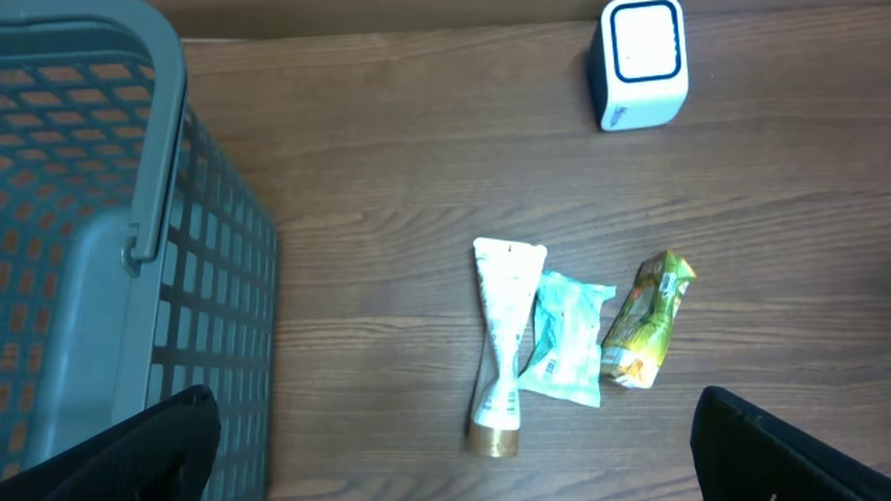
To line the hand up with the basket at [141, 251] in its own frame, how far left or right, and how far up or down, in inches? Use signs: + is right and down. [-6.0, 1.0]
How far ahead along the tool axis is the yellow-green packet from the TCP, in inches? 10.8
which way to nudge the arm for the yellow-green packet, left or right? right
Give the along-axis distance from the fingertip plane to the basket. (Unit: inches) 5.1
